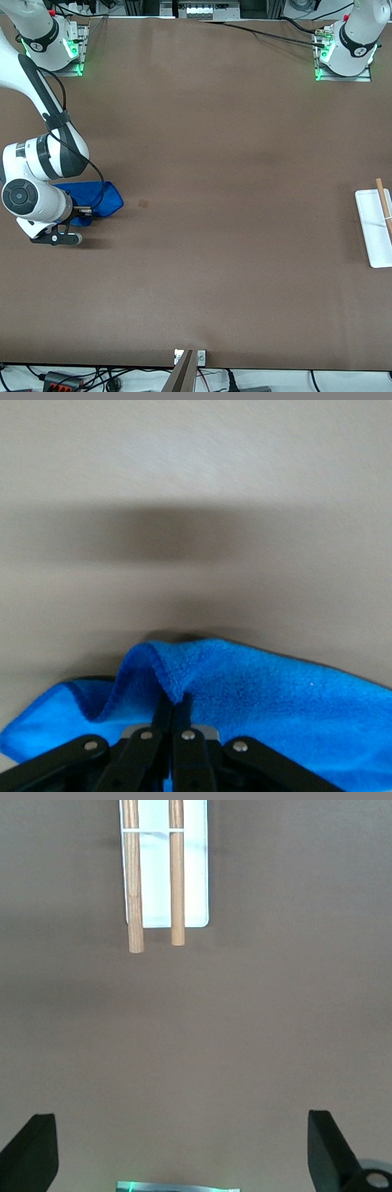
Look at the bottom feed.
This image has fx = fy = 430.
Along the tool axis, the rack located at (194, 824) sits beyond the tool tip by 36.5 centimetres.
